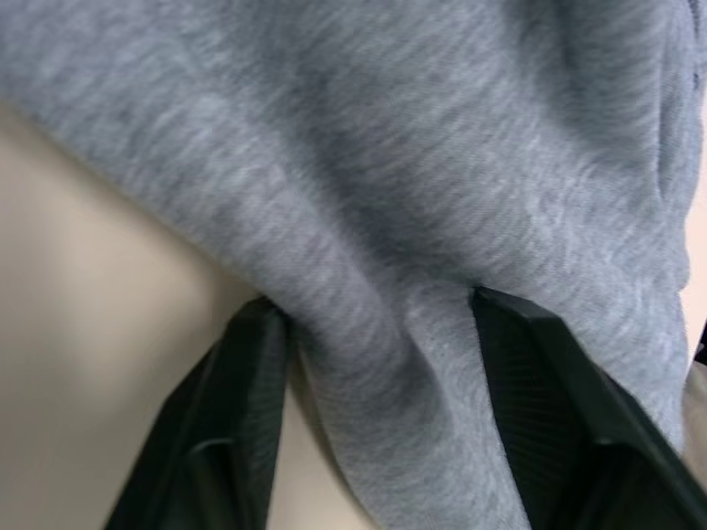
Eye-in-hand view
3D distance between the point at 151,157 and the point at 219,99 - 0.013 metres.
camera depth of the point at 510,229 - 0.086 metres.
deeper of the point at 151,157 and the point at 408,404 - The point at 408,404.
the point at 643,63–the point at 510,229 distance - 0.041 metres.
